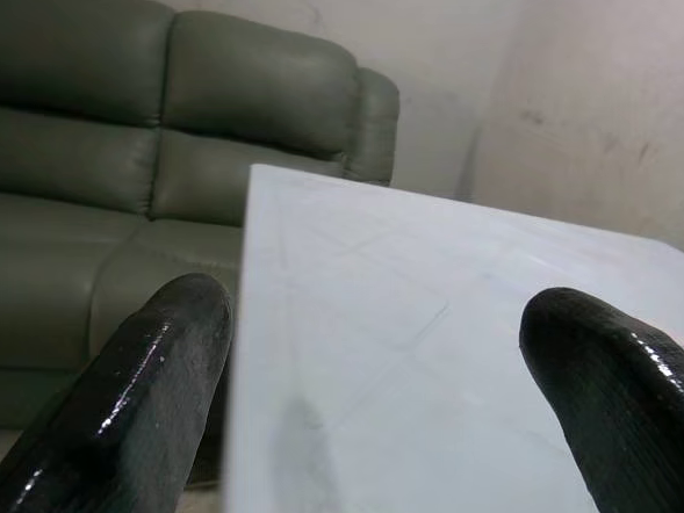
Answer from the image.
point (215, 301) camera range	3.7 inches
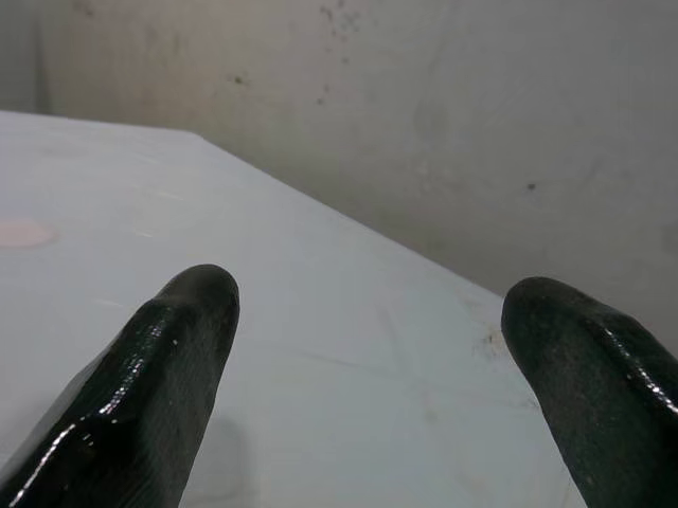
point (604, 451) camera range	2.8 inches
